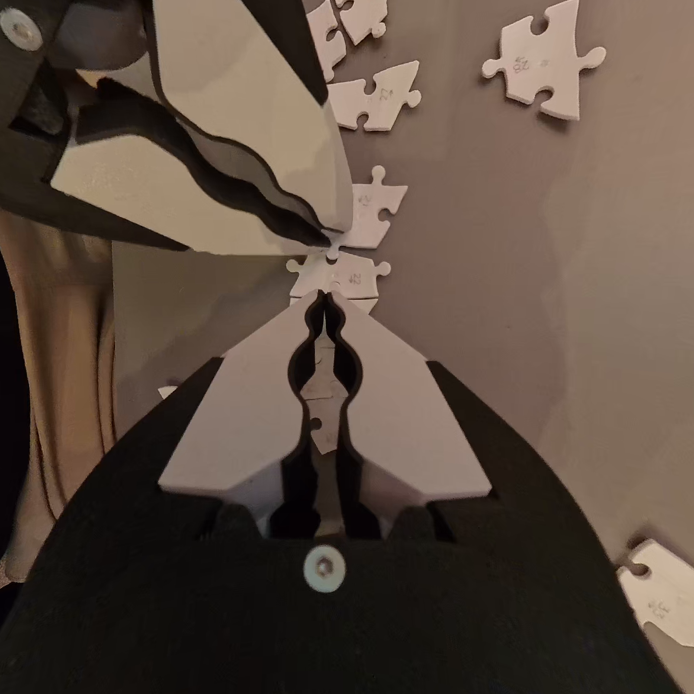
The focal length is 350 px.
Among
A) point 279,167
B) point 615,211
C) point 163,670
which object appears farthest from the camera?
point 615,211

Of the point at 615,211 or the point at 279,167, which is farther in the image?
the point at 615,211

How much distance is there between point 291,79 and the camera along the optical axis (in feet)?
0.267

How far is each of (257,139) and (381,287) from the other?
0.249ft

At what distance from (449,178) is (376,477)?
11.8 centimetres

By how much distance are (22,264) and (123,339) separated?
0.393 feet

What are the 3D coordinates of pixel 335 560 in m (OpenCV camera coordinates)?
(-0.002, 0.031, 0.053)

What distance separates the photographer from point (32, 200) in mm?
84

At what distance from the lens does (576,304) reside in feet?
0.416

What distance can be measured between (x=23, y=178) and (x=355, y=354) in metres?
0.096

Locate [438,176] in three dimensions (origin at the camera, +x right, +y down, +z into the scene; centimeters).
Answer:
(3.6, -6.8, 13.8)

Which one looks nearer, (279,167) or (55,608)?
(55,608)

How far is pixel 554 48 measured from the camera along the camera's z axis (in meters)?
0.120

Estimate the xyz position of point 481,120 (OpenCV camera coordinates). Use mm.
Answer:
(50, -86, 131)

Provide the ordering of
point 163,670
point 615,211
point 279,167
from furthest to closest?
1. point 615,211
2. point 279,167
3. point 163,670

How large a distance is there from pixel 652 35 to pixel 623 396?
0.384 ft

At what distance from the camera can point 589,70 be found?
0.393ft

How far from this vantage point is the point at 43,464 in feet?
0.831

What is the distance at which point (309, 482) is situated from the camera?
16.5cm

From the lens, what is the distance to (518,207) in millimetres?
130

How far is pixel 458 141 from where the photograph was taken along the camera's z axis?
0.440ft

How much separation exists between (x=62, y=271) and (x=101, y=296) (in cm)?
3.3
